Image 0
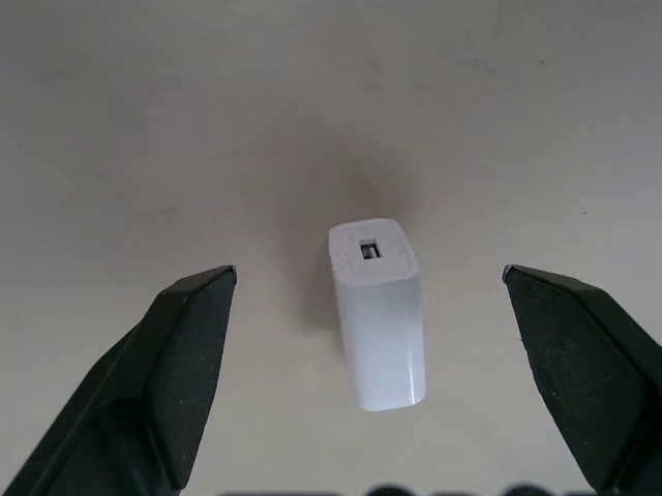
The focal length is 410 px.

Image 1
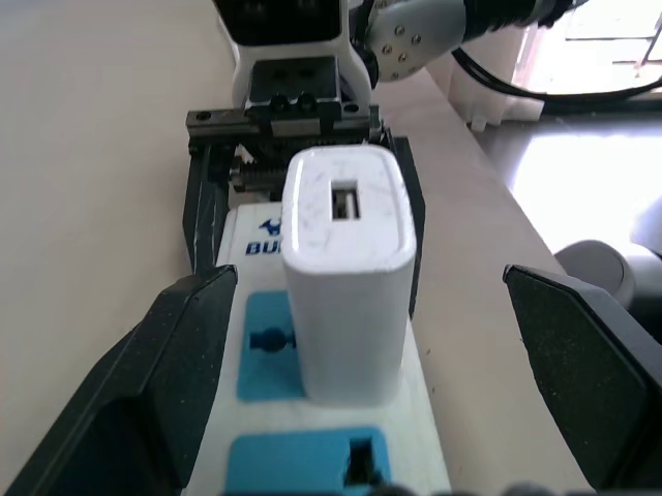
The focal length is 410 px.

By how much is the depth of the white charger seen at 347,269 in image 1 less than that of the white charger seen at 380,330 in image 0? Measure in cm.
2.8cm.
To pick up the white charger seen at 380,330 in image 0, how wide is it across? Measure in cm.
About 2.2cm.
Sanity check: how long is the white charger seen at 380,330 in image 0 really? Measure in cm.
About 5.7cm.
